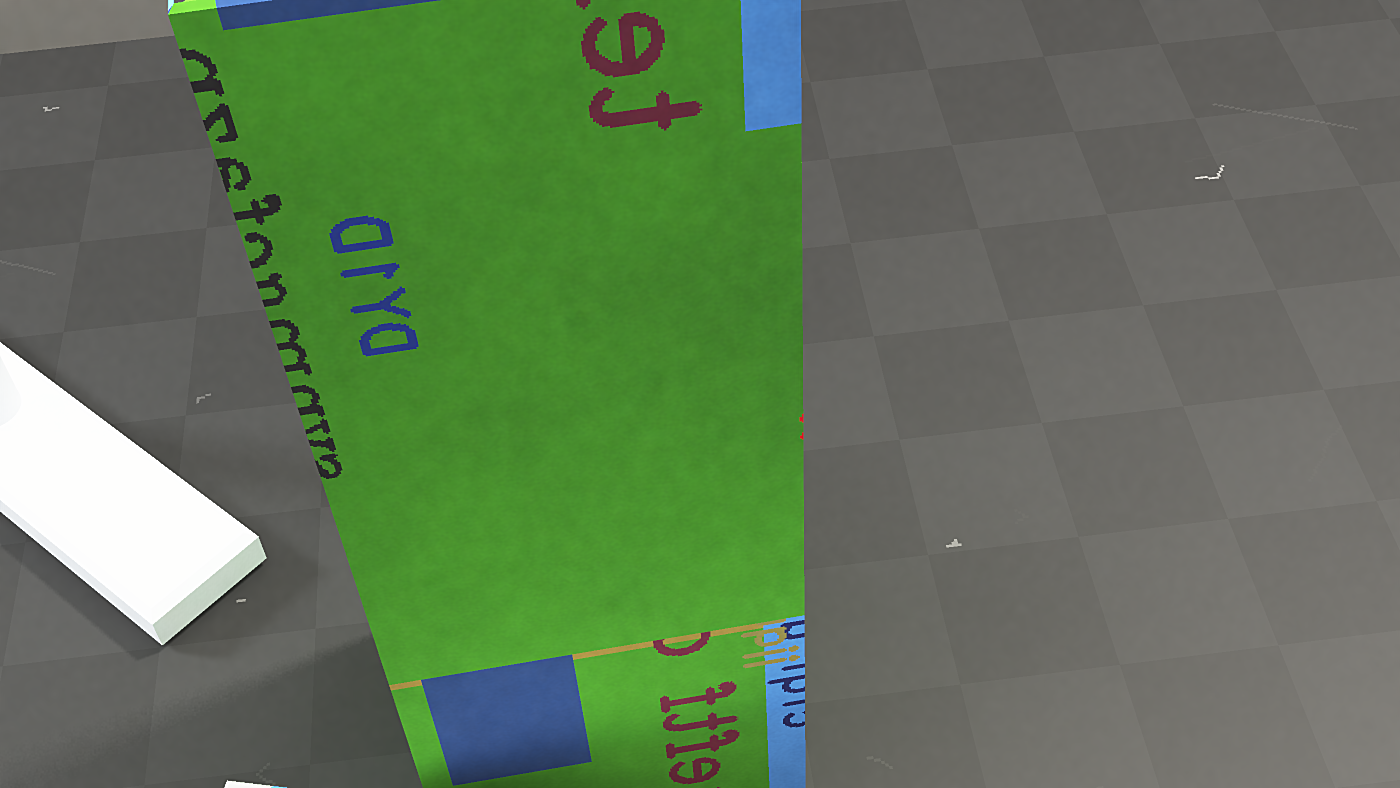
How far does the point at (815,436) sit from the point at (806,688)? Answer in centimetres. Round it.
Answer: ~7 cm
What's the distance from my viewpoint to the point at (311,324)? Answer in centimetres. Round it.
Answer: That's 23 cm.
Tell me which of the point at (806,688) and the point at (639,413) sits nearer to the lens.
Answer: The point at (639,413) is nearer the lens.
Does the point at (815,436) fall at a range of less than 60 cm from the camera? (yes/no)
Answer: Yes.
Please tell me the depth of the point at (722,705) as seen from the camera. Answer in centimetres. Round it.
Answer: Around 32 cm.
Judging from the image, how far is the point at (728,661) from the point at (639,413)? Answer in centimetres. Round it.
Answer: Approximately 7 cm.
